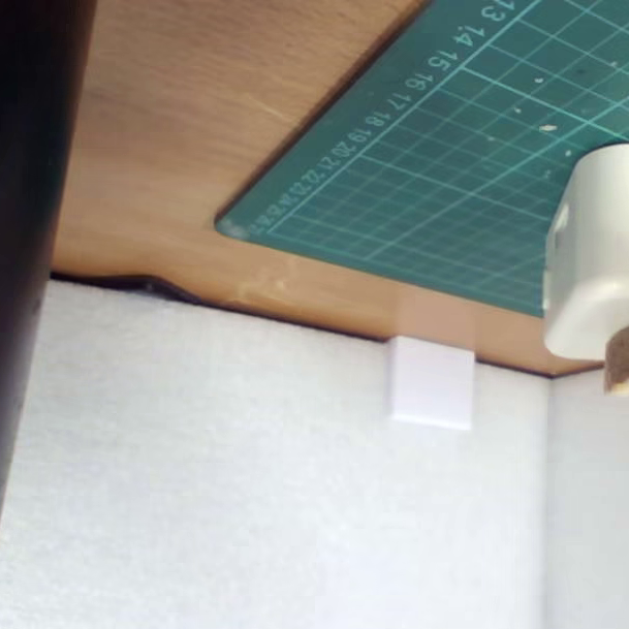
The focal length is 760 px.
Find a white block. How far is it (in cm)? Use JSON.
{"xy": [430, 365], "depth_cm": 64.4}
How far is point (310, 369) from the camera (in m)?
0.597
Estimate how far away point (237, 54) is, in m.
0.274
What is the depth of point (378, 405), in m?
0.626
